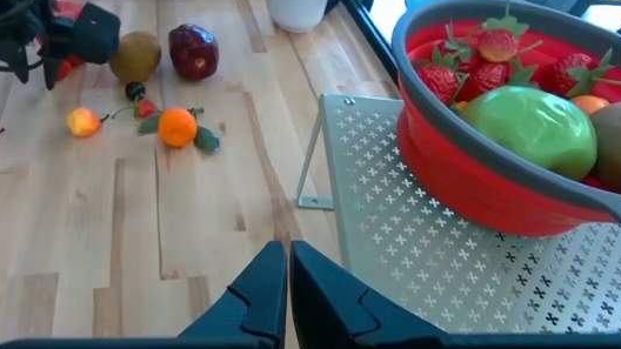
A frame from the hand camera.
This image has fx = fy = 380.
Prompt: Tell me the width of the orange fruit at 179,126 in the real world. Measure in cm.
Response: 4.3 centimeters.

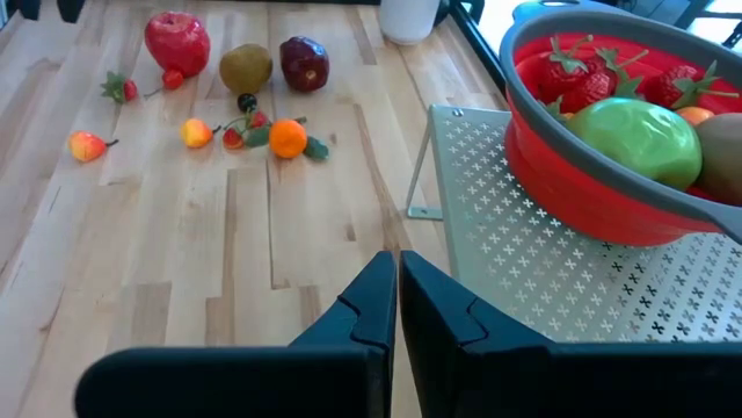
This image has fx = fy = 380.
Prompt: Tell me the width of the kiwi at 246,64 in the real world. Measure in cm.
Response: 6.5 centimeters.

